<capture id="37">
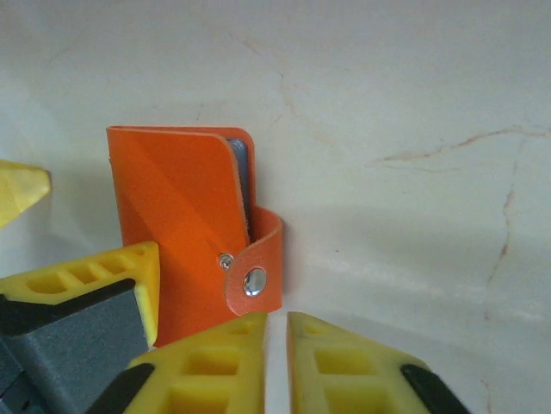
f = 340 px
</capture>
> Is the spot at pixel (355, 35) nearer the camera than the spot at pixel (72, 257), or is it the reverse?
the spot at pixel (355, 35)
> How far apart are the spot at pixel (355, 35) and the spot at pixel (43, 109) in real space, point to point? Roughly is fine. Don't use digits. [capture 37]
seven inches
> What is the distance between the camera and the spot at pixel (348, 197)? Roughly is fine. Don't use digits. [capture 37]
five inches
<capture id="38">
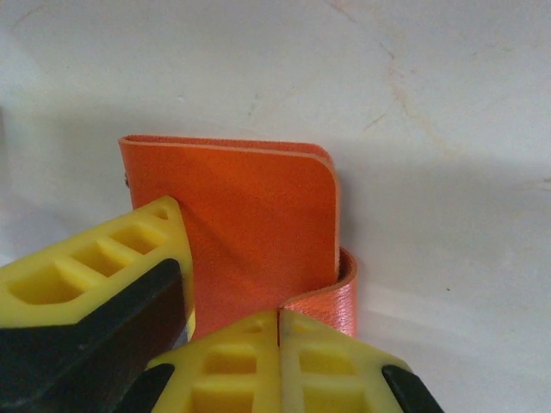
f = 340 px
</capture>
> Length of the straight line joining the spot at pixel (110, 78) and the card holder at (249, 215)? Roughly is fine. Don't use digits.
three inches
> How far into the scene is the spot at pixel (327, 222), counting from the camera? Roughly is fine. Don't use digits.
four inches
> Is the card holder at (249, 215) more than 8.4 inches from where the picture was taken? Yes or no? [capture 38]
no
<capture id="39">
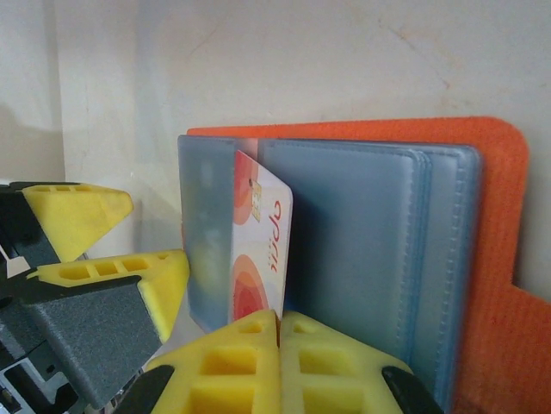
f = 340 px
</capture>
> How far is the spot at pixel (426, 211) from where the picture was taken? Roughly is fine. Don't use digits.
three inches
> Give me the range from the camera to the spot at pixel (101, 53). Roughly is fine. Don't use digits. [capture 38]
four inches
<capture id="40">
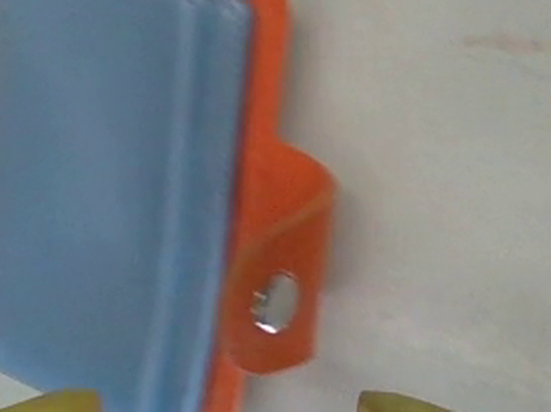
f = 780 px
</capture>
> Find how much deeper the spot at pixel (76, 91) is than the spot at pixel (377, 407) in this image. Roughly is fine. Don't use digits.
three inches
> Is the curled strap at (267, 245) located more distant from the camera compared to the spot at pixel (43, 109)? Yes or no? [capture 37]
no
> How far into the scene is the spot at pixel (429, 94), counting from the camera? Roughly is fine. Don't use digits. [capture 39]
three inches
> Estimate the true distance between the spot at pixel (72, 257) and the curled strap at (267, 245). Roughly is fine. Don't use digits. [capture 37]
six inches
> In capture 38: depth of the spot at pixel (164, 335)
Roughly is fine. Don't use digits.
three inches
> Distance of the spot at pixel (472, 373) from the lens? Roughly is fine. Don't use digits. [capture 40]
six inches
